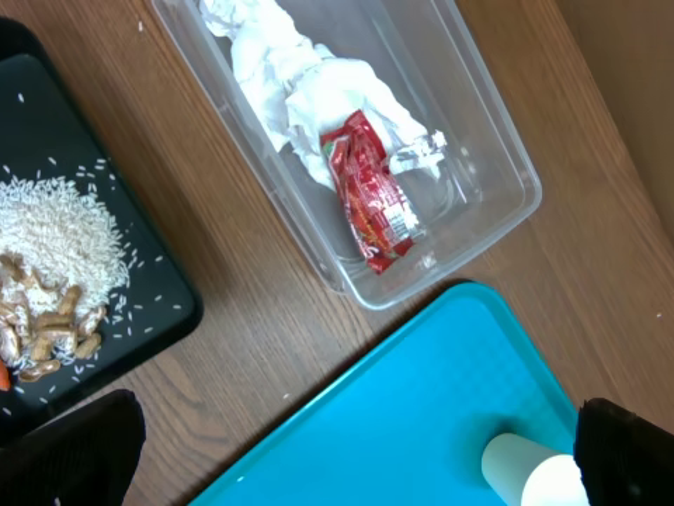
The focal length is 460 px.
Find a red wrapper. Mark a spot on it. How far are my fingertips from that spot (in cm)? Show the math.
Where the fingertips would meet: at (356, 415), depth ~ 9.5 cm
Red wrapper: at (382, 218), depth ~ 39.6 cm
Ahead = object depth - fingertip depth = 39.6 - 9.5 = 30.1 cm
Right of the fingertips ~ 1.9 cm
Down from the fingertips ~ -6.5 cm
Total distance = sqrt(ahead**2 + right**2 + down**2) = sqrt(30.1**2 + 1.9**2 + (-6.5)**2) = 30.9 cm
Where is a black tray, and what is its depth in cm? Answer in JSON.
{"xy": [17, 117], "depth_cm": 35.6}
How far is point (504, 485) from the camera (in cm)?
41.8
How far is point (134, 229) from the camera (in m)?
0.38
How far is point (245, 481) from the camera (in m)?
0.40
